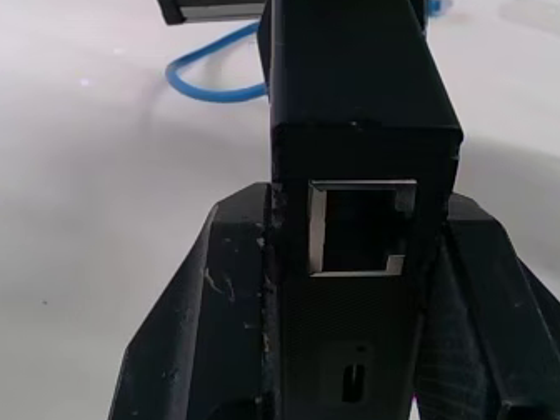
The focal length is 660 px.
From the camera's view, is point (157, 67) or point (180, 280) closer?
point (180, 280)

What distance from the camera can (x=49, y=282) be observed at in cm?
23.7

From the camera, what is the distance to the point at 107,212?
26.5cm

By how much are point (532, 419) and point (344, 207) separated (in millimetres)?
30

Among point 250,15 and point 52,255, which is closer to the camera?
point 250,15

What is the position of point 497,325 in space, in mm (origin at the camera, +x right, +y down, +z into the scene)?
(22, 12, 68)

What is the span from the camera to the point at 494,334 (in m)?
0.067

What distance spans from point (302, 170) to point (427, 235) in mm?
17

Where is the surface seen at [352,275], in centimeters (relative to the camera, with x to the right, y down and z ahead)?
(0.9, 0.8, 8.2)

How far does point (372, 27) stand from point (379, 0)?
0.011 metres

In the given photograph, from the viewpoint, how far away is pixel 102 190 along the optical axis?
10.75 inches

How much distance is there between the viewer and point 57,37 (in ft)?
1.132

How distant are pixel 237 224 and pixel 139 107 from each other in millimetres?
248

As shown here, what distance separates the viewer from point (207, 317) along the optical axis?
0.221 feet

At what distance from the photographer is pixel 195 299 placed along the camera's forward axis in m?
0.071

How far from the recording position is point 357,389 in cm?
9.2

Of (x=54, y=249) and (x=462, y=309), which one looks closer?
(x=462, y=309)
